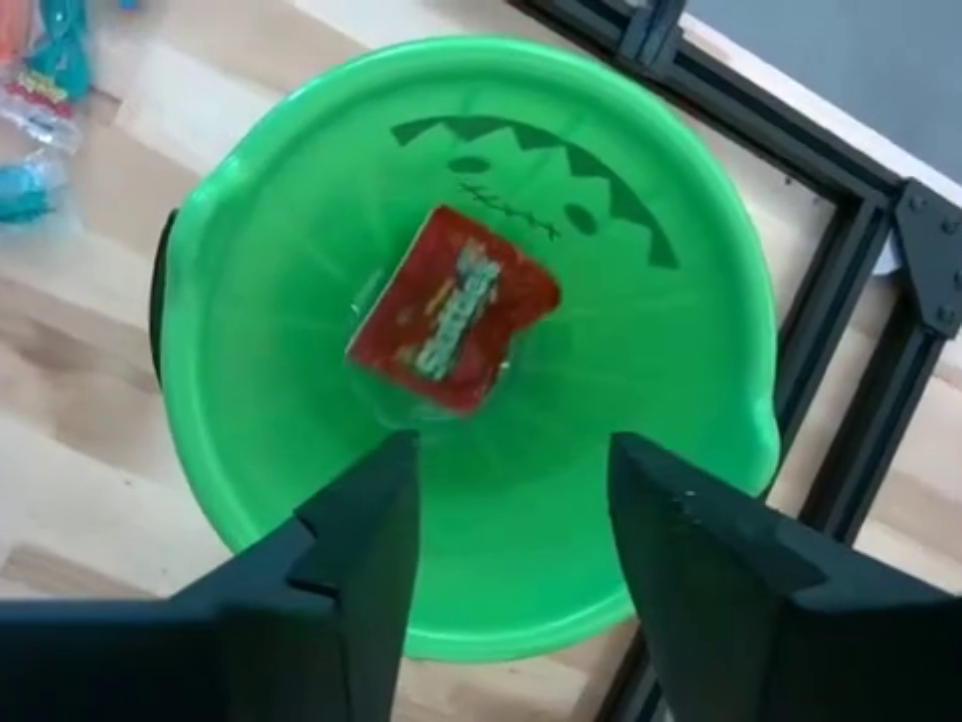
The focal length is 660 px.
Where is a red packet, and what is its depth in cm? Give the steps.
Position in the image: (469, 291)
Edges: (412, 390), (505, 242)
Size in the image = sqrt((505 - 412)^2 + (390 - 242)^2) = 175 px
Actual size ≈ 7.8 cm
Distance = focal length * actual size / size in the image = 660 * 7.8 / 175 = 29.4 cm
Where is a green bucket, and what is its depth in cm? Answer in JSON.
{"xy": [494, 127], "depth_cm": 20.5}
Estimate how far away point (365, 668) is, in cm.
6.6
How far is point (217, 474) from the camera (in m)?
0.164
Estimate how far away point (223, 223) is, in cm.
16.0
